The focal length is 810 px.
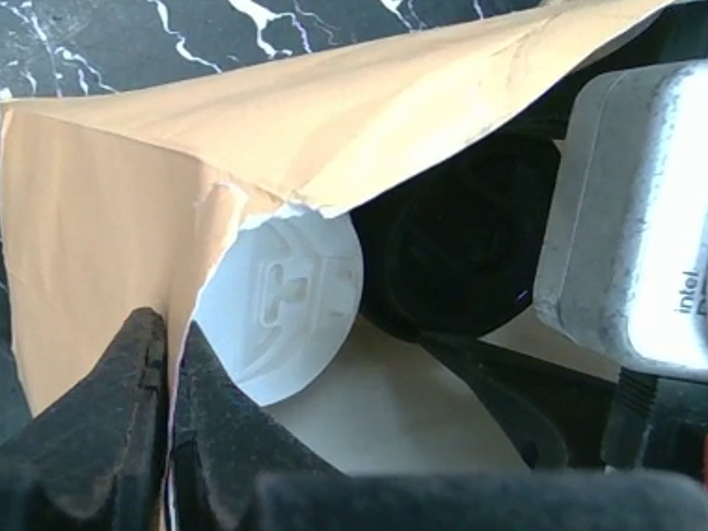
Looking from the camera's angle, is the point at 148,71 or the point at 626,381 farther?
the point at 148,71

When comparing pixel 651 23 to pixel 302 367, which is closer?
pixel 651 23

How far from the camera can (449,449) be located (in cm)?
29.0

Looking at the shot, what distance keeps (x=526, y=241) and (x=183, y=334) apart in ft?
0.560

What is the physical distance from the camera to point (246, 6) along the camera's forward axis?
381 mm

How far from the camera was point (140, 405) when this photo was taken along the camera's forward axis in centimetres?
9.6

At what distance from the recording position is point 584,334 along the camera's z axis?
0.122m

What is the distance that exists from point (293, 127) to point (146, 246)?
0.037 m

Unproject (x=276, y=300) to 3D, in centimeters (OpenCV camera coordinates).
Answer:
(-2.3, 1.0, 23.7)

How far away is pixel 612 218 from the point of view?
117 mm

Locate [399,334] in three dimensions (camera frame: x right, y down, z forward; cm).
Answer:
(1.4, 2.4, 29.0)

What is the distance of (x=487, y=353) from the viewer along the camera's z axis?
0.259m

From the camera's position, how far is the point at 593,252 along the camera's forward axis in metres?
0.121

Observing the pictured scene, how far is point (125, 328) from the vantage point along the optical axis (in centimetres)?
13.1

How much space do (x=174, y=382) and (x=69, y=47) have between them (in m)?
0.282

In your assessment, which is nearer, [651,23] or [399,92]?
[399,92]

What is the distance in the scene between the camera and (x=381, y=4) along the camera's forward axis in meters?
0.415

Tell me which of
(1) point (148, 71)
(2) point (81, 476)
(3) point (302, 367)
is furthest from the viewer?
(1) point (148, 71)

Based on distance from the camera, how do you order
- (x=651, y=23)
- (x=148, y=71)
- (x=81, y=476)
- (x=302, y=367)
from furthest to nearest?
1. (x=148, y=71)
2. (x=302, y=367)
3. (x=651, y=23)
4. (x=81, y=476)

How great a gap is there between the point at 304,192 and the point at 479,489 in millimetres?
83

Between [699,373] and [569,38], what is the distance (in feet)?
0.179

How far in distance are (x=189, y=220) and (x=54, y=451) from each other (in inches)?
2.17

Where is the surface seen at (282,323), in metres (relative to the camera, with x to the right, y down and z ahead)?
(-0.022, 0.017, 0.241)
